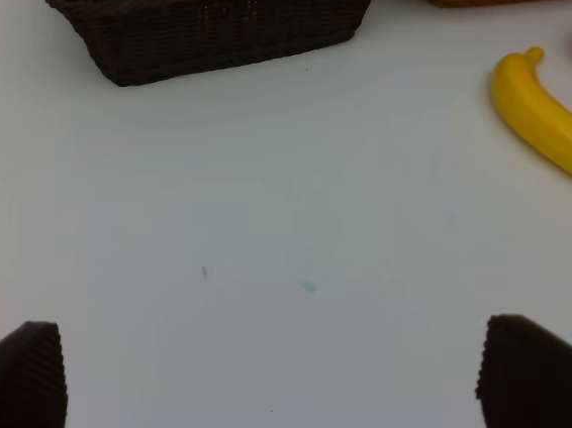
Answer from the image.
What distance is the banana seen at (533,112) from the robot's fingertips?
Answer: Close to 0.374 metres.
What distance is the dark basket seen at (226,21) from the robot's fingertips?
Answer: Close to 0.373 metres.
